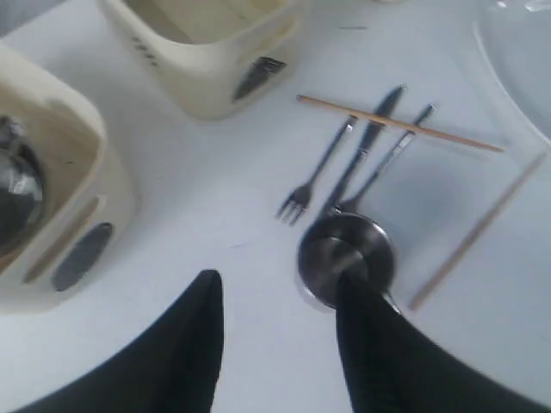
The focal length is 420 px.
1. How far laterally do the gripper fingers have to travel to be aligned with the chopstick at pixel [492, 214], in inches?
Right by 8.9 inches
2. The circle bin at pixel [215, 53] is on the left or the right of the end effector?
Left
3. how far is the chopstick at pixel [492, 214] in front of gripper along the direction its pointing
Report lengths in inches.
12.1 inches
4. How far is the circle bin from where the picture was taken, in inches?
13.8 inches
